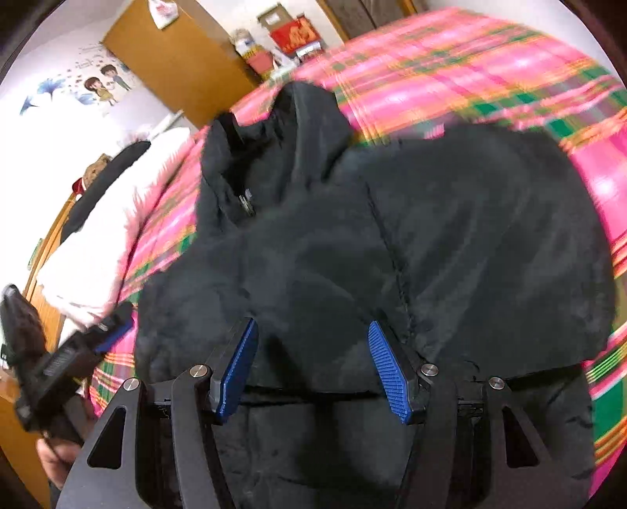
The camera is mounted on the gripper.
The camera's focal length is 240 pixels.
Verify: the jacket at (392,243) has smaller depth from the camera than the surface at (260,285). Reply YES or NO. YES
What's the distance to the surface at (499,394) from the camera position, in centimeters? 5.0
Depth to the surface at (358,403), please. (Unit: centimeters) 11.8
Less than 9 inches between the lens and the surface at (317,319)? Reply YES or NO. YES
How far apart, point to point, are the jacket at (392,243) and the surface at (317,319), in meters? 0.066
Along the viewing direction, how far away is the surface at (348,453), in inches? 4.1
